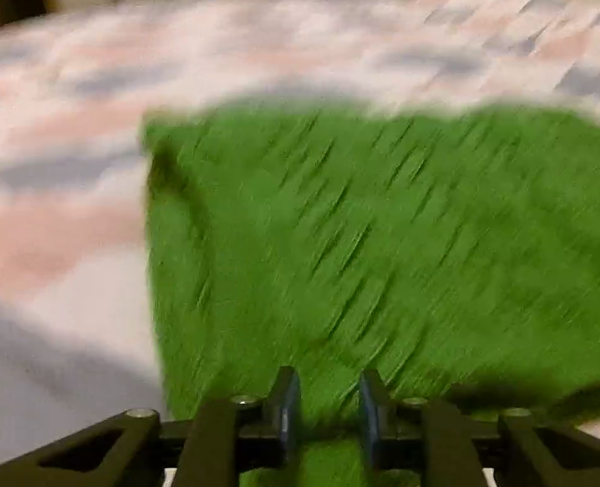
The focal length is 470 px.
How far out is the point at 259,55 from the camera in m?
0.664

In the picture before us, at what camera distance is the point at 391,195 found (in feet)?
0.881

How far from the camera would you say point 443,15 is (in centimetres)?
103.0

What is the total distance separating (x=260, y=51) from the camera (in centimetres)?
68.8

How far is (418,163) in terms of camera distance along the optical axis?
292 millimetres

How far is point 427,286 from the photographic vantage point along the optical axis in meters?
0.214

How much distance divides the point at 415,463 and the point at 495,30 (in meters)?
1.037

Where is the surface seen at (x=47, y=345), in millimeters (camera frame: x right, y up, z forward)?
(-117, -45, 194)

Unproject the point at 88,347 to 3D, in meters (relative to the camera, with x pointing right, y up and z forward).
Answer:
(-0.096, -0.045, 0.195)

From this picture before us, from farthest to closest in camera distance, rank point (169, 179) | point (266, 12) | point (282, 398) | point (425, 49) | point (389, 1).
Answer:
1. point (389, 1)
2. point (266, 12)
3. point (425, 49)
4. point (169, 179)
5. point (282, 398)

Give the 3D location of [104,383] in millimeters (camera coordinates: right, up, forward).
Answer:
(-82, -57, 180)

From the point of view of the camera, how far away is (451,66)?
2.177 feet

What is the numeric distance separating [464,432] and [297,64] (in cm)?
62.2

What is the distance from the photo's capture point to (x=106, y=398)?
0.175 m

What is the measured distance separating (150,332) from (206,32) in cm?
77.5

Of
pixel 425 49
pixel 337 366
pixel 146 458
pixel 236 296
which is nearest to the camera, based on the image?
pixel 146 458

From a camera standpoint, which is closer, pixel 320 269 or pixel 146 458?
pixel 146 458

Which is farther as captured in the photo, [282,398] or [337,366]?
[337,366]

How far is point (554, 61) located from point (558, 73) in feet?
0.206

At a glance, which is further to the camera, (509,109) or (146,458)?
(509,109)

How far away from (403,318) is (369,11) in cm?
103.9

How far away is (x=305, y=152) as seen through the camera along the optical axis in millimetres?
291

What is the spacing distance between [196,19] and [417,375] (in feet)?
3.251
